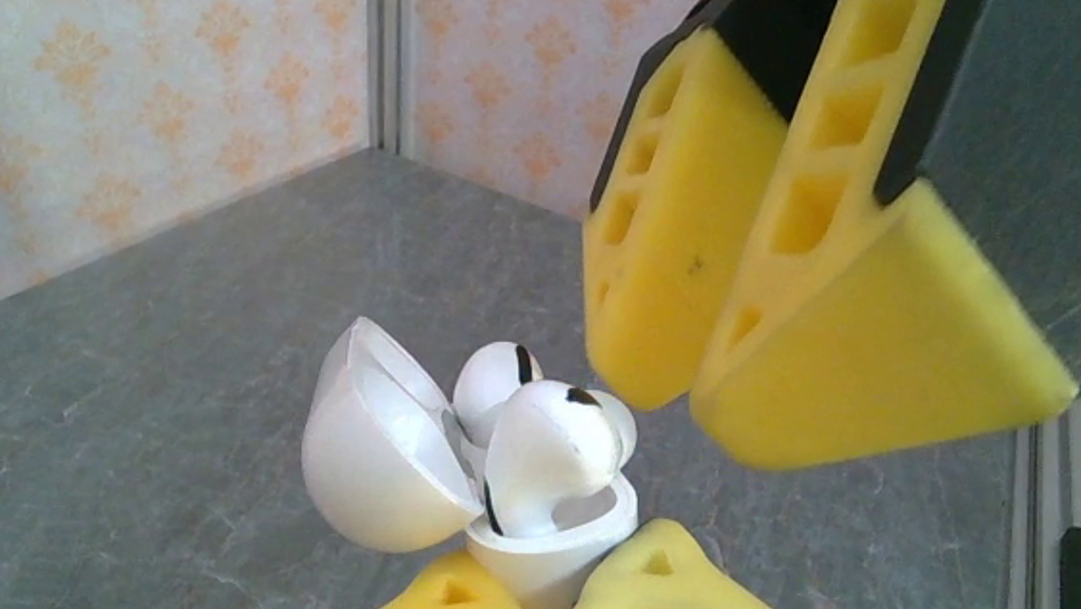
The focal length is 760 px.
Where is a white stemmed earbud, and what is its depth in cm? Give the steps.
Position in the image: (557, 444)
Opposite edges: (531, 537), (574, 387)
Apparent size = √((574 − 531)² + (537 − 387)²) = 156 px
Real size ≈ 1.8 cm
Distance from the camera = focal length × real size / apparent size = 760 × 1.8 / 156 = 8.8 cm
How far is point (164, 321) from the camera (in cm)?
57.5
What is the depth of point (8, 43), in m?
0.535
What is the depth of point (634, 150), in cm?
13.8
